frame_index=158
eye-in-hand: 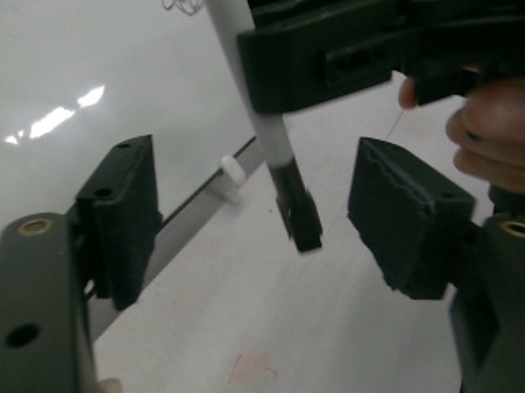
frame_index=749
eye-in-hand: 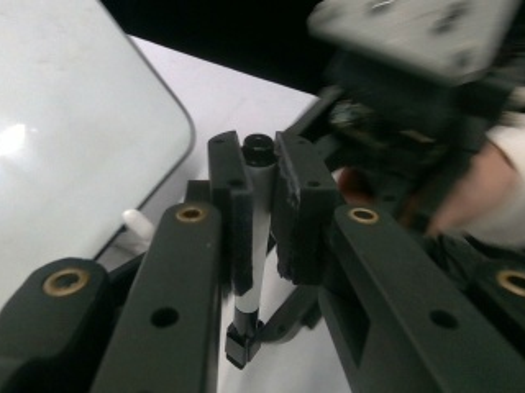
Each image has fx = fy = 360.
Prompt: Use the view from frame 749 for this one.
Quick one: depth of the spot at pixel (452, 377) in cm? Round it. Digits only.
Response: 5

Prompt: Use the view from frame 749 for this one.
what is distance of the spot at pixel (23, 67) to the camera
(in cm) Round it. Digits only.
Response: 20

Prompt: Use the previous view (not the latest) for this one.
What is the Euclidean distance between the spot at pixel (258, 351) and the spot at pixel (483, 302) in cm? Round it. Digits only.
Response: 16

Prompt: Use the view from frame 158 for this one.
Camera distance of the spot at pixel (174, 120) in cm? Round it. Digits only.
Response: 23

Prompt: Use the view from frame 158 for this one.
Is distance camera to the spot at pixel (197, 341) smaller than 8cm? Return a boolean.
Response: false

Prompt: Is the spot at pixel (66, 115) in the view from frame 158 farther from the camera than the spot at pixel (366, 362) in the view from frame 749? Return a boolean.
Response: true

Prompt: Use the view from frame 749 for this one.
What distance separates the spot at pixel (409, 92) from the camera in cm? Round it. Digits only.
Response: 15

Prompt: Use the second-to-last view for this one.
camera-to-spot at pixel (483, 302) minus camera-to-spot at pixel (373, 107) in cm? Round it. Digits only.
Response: -33

